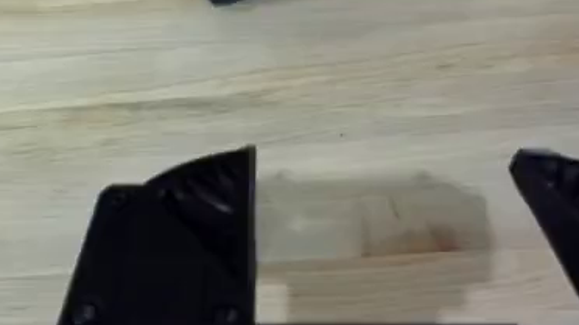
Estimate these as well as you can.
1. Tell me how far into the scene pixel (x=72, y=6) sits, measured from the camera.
Around 19.5 inches
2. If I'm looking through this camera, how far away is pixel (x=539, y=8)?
Around 18.6 inches
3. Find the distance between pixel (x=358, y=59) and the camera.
Around 18.6 inches
